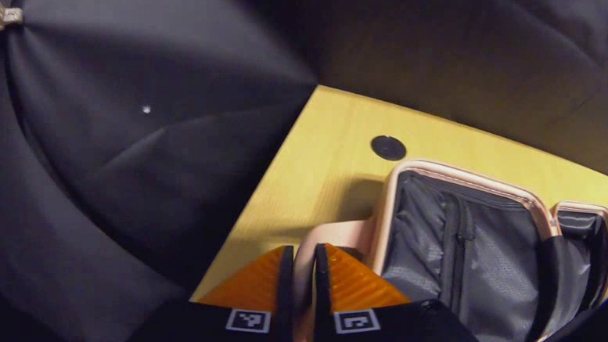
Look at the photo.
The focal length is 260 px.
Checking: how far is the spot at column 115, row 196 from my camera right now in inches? 12.1
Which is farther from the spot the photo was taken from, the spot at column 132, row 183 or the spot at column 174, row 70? spot at column 132, row 183
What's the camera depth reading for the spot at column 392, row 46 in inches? 11.4
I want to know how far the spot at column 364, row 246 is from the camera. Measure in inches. 7.1
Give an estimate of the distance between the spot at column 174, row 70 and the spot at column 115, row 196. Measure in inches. 9.3
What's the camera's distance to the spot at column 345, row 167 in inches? 11.6
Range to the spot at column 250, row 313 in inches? 3.1
